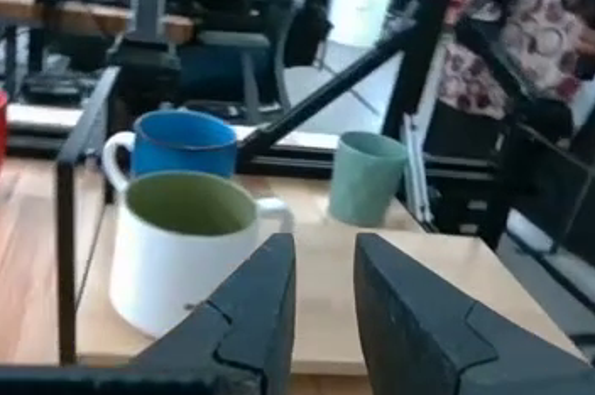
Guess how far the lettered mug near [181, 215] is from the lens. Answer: 41.3 cm
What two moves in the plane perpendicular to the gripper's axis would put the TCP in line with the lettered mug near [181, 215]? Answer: left by 8.6 cm; down by 12.2 cm
